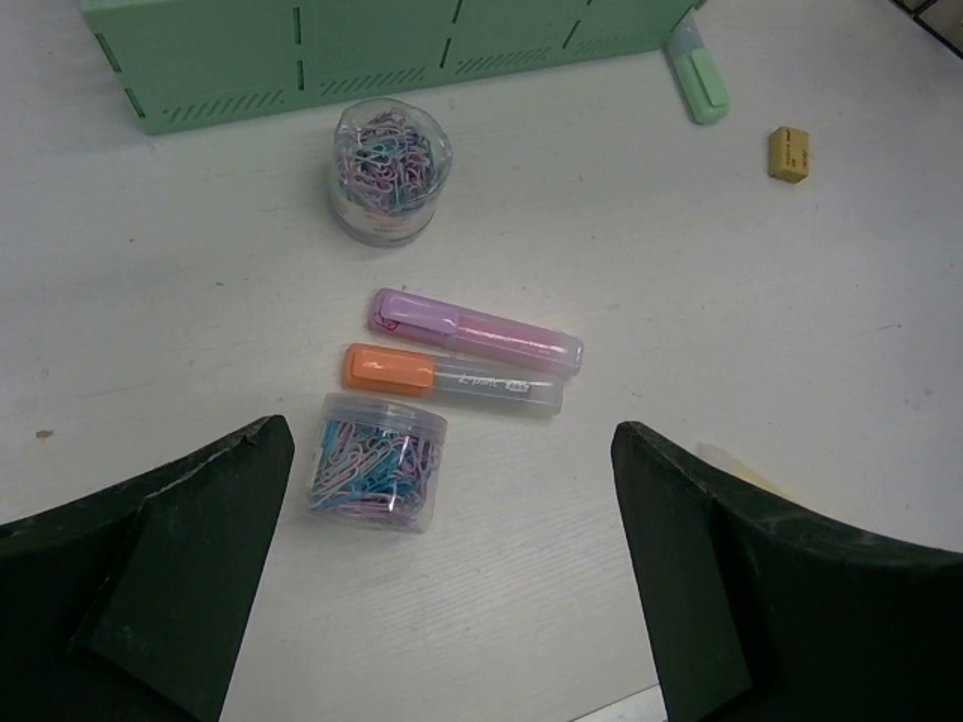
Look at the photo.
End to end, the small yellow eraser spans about four centimetres.
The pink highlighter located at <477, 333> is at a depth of thirty-two centimetres.
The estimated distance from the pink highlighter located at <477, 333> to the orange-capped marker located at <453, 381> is three centimetres.
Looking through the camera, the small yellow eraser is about thirty-nine centimetres away.
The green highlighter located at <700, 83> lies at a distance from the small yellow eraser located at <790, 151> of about eight centimetres.
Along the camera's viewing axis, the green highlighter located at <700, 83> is thirty-eight centimetres out.
